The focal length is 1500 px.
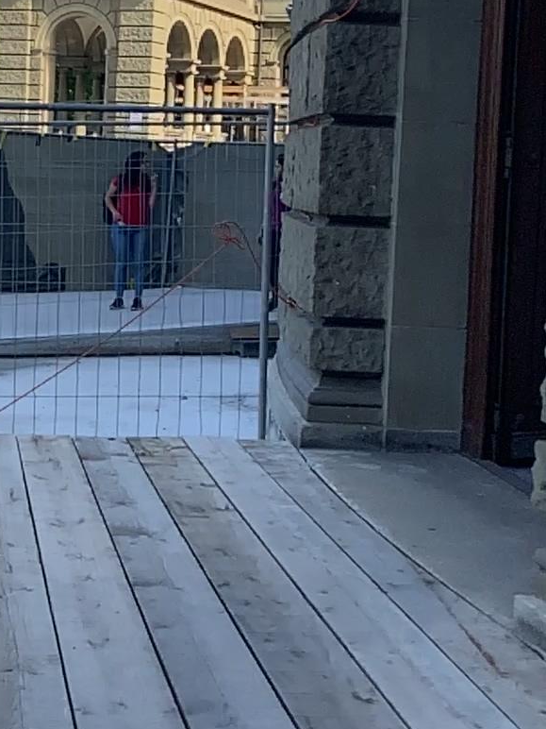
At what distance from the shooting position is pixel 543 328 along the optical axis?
4.70m

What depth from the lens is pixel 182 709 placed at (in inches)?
157

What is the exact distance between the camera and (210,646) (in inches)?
176

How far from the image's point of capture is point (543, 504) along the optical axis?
4.69m
